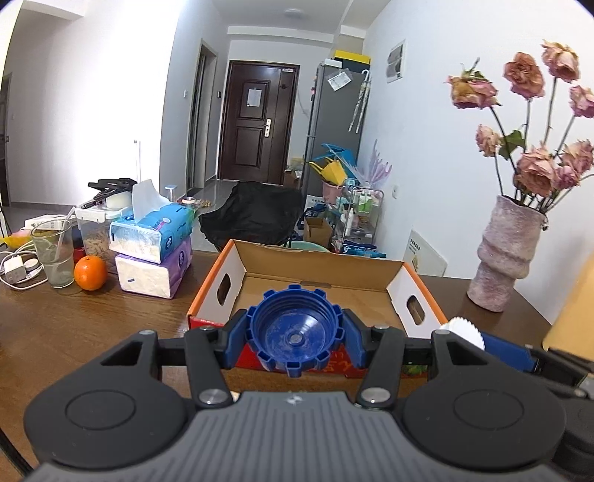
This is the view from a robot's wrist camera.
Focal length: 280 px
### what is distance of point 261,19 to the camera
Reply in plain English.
Looks like 3.01 m.

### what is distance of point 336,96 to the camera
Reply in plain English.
Looks like 2.59 m.

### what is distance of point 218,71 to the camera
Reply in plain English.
Looks like 3.46 m.

